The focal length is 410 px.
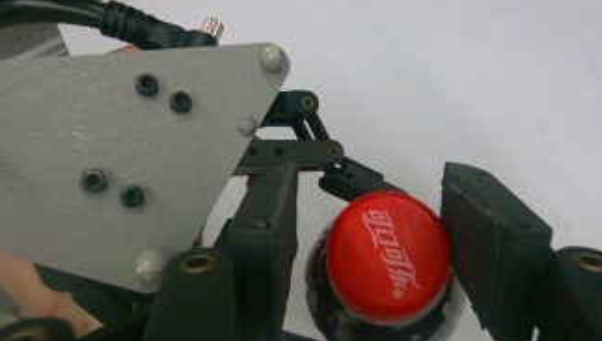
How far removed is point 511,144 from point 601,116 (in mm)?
75

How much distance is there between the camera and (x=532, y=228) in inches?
2.74

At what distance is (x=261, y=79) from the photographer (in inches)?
4.02

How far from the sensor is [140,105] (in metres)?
0.087

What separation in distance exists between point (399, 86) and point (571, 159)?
14.5cm

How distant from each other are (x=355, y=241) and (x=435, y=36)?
1.013 ft

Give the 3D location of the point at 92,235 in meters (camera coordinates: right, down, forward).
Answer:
(-0.040, 0.013, 0.082)

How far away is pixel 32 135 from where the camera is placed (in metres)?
0.079

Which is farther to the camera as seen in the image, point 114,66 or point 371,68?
point 371,68

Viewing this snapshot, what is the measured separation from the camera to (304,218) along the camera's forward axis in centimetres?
31.3

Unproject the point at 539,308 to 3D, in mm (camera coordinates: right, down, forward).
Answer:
(43, 25, 69)

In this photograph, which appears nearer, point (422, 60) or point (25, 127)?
point (25, 127)

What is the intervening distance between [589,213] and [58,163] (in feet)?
1.067

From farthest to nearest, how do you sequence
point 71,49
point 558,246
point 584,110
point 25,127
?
point 71,49, point 584,110, point 558,246, point 25,127

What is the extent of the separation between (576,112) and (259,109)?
308 millimetres

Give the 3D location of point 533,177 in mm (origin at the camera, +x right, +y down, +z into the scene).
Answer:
(177, 6, 293)

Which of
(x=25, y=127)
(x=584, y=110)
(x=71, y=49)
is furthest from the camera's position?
(x=71, y=49)

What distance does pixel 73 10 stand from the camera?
0.114 metres

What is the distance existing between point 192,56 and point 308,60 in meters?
0.277

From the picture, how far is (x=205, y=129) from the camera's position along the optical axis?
9.3 centimetres

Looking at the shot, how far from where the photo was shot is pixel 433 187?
304mm

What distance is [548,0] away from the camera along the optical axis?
34.1 cm

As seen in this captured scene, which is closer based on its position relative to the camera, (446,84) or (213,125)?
(213,125)
